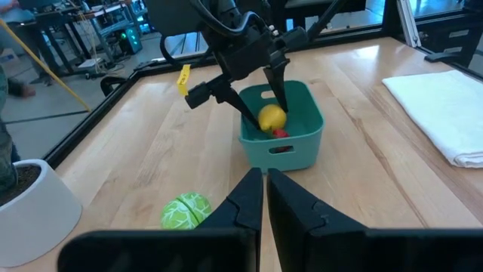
> If I drew a straight line from the teal tupperware at (296, 151) to the yellow lemon at (272, 117), how long would it be? Answer in cm. Just the number.
8.8
> How far are the flat white sheet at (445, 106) and the white pot at (31, 197) from each other? Answer in cm. Just the number.
53.3
> 1.7 cm wide hole, the yellow lemon pass or not
Answer yes or no.
no
